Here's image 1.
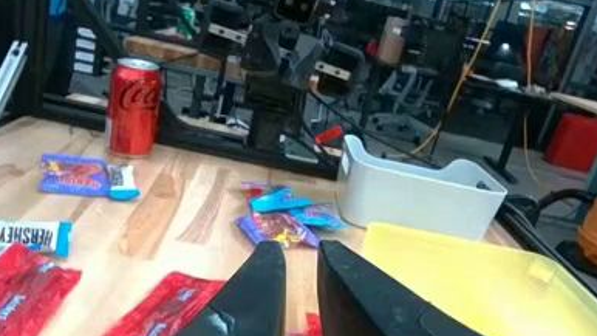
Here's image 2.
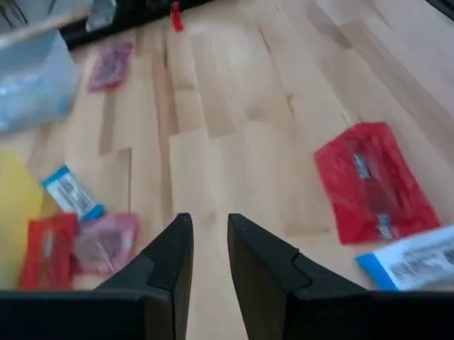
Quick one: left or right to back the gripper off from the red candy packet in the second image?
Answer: left
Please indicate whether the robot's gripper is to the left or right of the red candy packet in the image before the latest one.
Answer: right
